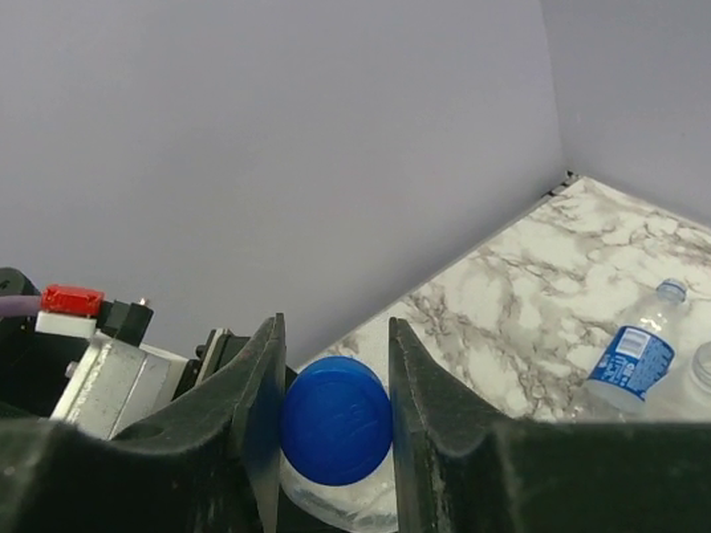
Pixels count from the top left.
**Question:** In this photo, does point [403, 182] lie less than 0.39 metres from the point the shot was taken from?
A) No
B) Yes
**Answer:** A)

**Question:** Depth to point [128, 21], please.
A) 0.304 metres
B) 0.179 metres
C) 0.515 metres
**Answer:** C)

**Question:** How far is the blue cap seen at [336, 423] from where the picture was taken?
A) 0.118 metres
B) 0.068 metres
C) 0.206 metres
**Answer:** A)

**Question:** How far away does point [633, 272] sit from the point where this was shot?
A) 1.108 metres
B) 0.687 metres
**Answer:** B)

**Question:** How far does point [303, 180] lie from the point of view of this shot?
A) 0.683 metres
B) 1.780 metres
C) 1.103 metres
**Answer:** A)

**Question:** What's nearer the camera in this picture, point [244, 157] or point [238, 454]?
A) point [238, 454]
B) point [244, 157]
**Answer:** A)

**Question:** distance from camera to point [559, 174]?
A) 0.426 metres
B) 3.968 metres
C) 1.886 metres
D) 0.896 metres
**Answer:** D)

**Question:** what's the real distance point [633, 272] to the blue cap seen at [336, 423]
A) 0.231 metres
B) 0.397 metres
C) 0.683 metres
**Answer:** C)

